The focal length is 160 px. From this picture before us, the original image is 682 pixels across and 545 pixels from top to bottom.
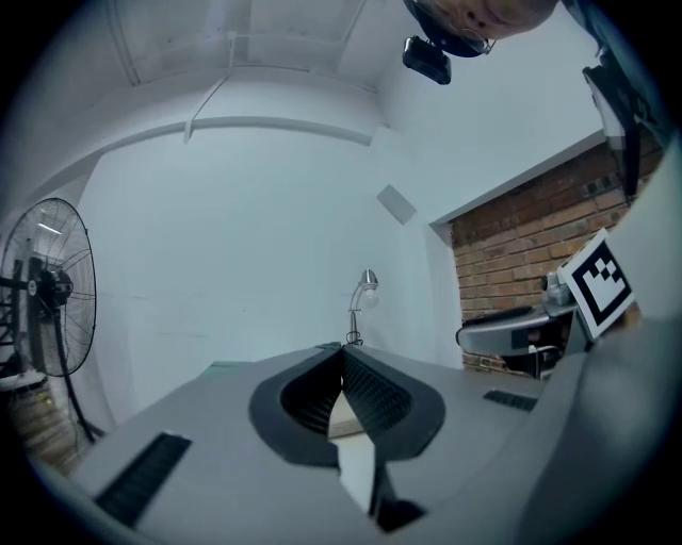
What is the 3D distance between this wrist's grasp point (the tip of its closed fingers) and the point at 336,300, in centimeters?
60.9

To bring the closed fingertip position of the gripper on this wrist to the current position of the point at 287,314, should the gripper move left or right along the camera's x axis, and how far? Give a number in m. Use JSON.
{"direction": "left", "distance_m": 0.233}

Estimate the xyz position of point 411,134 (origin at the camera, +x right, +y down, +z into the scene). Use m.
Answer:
(0.461, -0.893, 0.814)

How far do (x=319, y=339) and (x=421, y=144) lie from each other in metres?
1.205

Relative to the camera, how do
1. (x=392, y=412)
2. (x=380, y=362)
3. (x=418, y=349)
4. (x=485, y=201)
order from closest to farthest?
(x=392, y=412), (x=380, y=362), (x=485, y=201), (x=418, y=349)

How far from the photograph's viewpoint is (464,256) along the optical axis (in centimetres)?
72.3

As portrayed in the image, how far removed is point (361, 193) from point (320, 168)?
0.905 ft

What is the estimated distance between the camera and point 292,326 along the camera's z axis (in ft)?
2.088

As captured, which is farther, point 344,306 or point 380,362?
point 344,306

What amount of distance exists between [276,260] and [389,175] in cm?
76.2

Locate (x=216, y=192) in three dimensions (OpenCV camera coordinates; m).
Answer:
(-0.602, -0.383, 0.619)

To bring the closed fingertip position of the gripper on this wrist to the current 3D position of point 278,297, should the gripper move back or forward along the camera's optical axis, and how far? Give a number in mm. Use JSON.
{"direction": "forward", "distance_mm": 530}

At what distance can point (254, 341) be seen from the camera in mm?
578

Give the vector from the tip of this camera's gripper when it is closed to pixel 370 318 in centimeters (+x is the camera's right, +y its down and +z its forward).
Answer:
(13.2, 17.8, 63.9)

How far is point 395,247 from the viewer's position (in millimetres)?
872

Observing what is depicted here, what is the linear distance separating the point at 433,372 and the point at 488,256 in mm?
836

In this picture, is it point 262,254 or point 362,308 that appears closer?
point 262,254

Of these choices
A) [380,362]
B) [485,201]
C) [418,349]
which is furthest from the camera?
[418,349]

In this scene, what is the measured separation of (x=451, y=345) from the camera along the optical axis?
2.256 ft

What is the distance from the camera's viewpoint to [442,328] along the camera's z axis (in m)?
0.689

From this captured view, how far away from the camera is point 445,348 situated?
0.675 metres

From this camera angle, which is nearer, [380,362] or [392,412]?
[392,412]

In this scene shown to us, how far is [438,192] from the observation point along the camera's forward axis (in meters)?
0.698

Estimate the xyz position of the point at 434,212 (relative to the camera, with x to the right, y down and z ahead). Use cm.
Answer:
(48.1, -30.4, 73.9)

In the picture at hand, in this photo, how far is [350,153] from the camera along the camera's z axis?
912 millimetres

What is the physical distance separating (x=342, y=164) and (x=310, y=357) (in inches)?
41.44

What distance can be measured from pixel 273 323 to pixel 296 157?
2.894 ft
